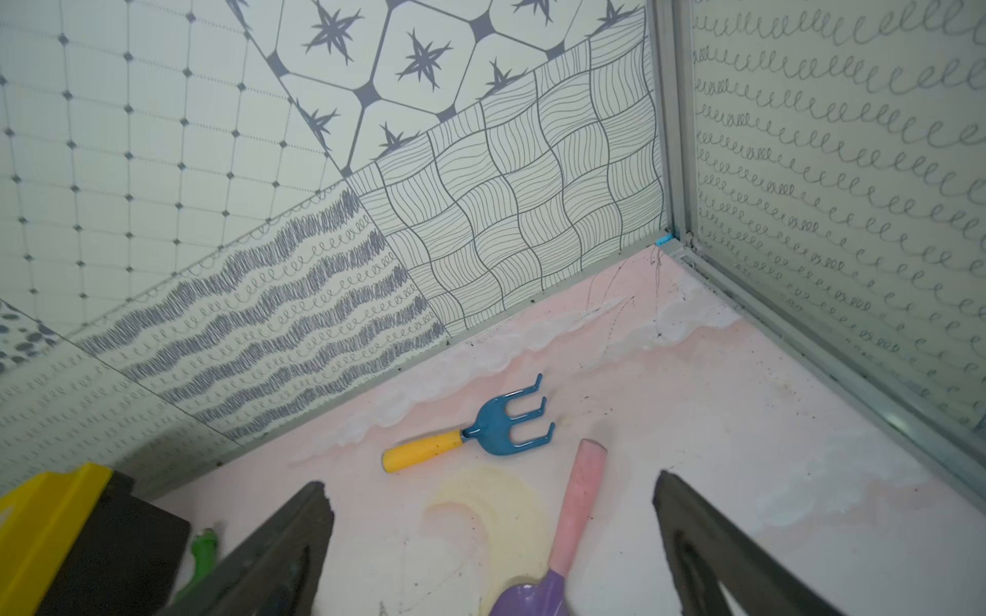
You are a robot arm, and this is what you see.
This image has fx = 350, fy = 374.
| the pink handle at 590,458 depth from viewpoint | 0.308 meters. |
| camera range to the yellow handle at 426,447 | 0.401 meters. |
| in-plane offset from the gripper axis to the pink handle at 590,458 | Right by 0.090 meters; down by 0.167 meters. |
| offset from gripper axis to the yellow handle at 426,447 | Left by 0.074 meters; down by 0.234 meters. |
